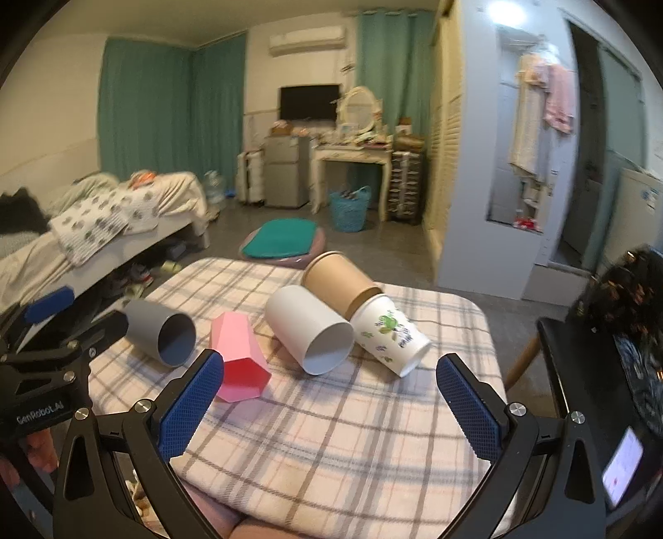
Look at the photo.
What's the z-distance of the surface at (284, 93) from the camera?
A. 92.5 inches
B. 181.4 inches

A

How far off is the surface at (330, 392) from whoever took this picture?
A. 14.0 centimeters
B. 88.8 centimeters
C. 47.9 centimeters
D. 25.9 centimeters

D

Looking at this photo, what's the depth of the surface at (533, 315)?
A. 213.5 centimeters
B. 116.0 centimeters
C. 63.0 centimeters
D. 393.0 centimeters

B

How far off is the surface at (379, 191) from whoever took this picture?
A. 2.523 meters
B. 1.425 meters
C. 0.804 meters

A

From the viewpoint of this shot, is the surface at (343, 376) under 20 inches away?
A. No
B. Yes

B

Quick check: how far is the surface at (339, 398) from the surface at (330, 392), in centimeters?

1.3 centimeters

